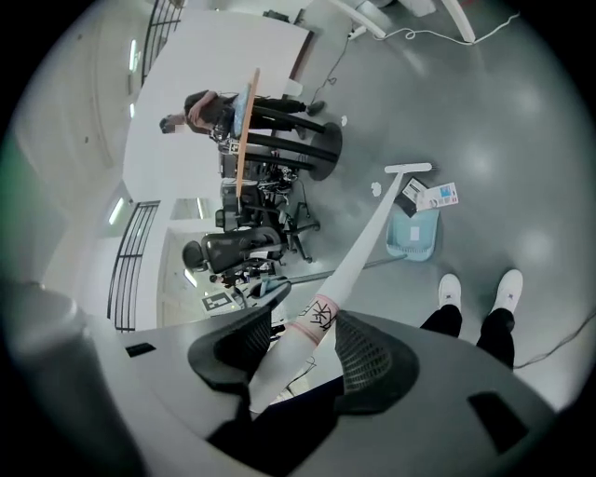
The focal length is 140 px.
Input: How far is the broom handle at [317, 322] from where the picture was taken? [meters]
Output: 0.096
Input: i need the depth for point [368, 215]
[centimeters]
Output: 86.9
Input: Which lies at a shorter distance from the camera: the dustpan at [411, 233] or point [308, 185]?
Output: dustpan at [411, 233]
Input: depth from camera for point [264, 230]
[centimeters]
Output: 118.4
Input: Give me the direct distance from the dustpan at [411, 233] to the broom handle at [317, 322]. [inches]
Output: 29.6
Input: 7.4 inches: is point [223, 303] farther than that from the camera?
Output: yes
